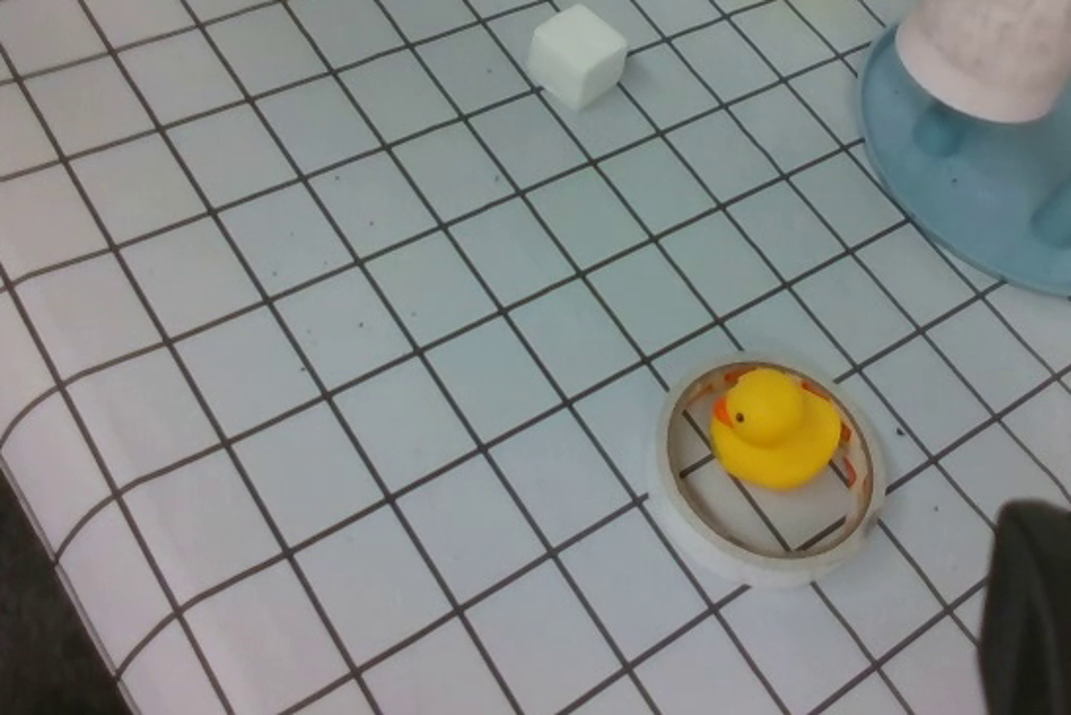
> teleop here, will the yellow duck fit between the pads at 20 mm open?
No.
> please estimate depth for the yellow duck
~443 mm.
